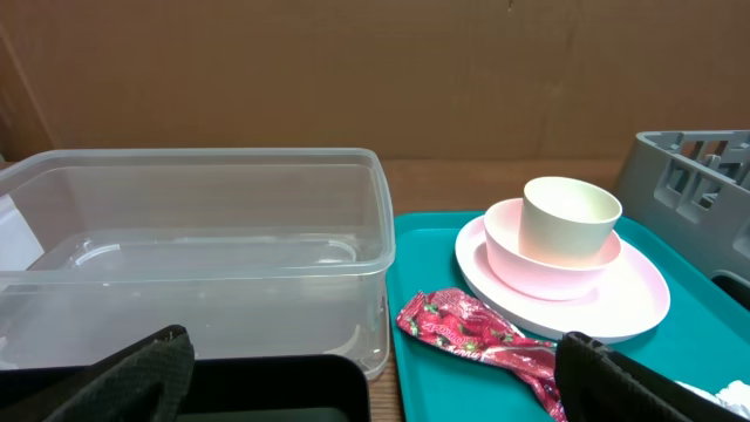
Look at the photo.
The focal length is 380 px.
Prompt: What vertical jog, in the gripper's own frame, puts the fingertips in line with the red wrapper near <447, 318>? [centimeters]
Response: 13.2 cm down

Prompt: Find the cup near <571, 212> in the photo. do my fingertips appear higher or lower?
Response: lower

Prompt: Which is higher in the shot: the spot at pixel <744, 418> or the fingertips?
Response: the fingertips

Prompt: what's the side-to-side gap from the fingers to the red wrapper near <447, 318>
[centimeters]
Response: 5.6 cm right

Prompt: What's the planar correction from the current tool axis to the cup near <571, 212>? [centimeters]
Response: 16.7 cm right; 7.0 cm down

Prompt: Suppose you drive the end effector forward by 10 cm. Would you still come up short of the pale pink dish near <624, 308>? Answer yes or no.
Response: yes

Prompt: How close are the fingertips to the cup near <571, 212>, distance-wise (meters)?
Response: 0.284 m

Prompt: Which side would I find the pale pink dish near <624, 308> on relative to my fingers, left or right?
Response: right

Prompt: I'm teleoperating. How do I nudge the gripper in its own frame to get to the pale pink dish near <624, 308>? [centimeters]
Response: 21.2 cm right; 14.3 cm down; 18.2 cm forward

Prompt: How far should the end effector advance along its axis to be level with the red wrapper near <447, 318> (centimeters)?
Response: 15.8 cm

